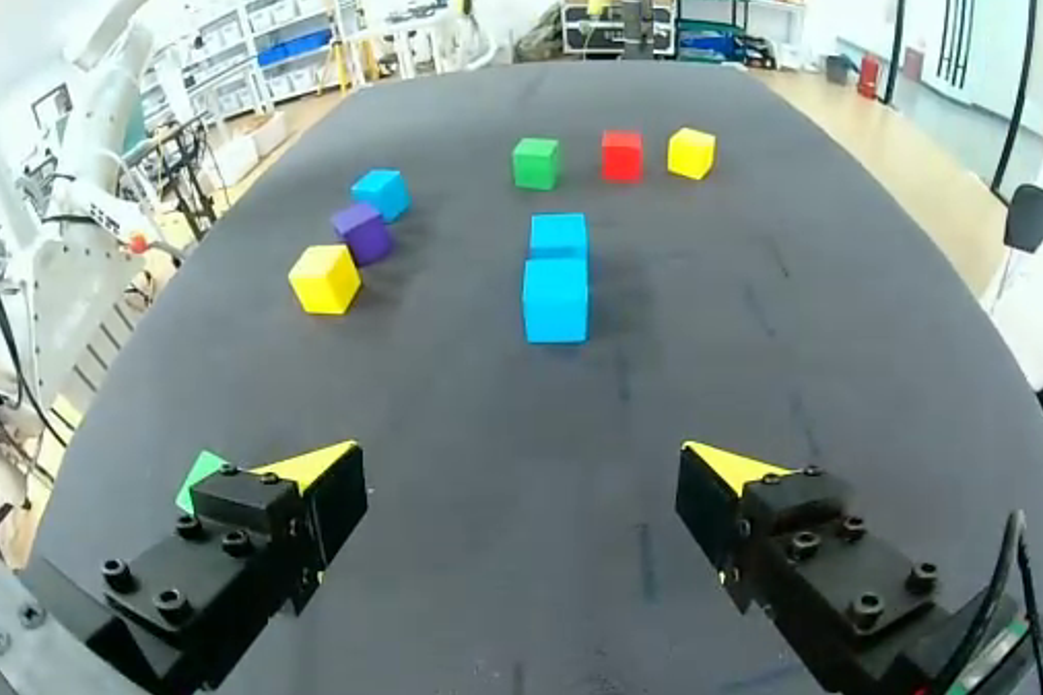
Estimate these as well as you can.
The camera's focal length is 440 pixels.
Edge to edge, how wide is the blue cube seen at (553, 281) in millimetres? A rough figure will do. Answer: Around 30 millimeters
Depth comparison between the yellow cube seen at (324, 279) and the red cube seen at (621, 147): which is farther? Answer: The red cube
What's the z-distance of the blue cube seen at (553, 281) from the camera in millimetres? A rough figure will do. Answer: Around 206 millimeters
In the actual world, the red cube seen at (621, 147) is how far from the green cube seen at (534, 155) in millimetres? A rough figure will do. Answer: Around 67 millimeters
Could you estimate how far the green cube seen at (534, 155) is from the camera in millimetres? A rough figure will do. Answer: Around 315 millimeters
